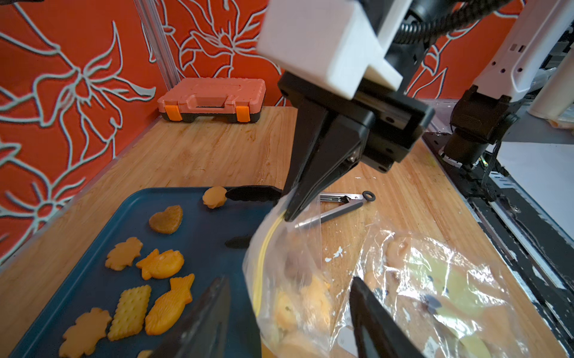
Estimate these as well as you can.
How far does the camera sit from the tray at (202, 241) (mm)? 304
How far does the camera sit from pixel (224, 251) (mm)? 292
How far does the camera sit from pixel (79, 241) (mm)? 311
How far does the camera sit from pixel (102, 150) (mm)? 453
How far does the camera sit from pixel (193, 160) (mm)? 450
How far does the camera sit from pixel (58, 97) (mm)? 370
